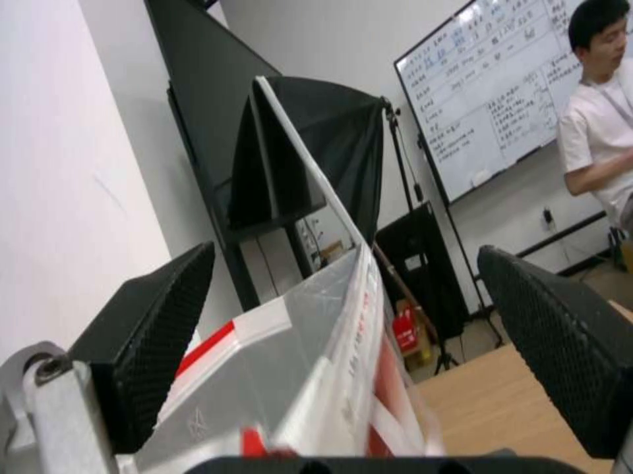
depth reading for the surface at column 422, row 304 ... 8.7 ft
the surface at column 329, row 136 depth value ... 4.1 ft
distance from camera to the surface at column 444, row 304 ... 8.6 ft
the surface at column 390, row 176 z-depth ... 8.5 ft
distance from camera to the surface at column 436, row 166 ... 7.5 ft
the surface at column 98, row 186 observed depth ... 2.8 ft
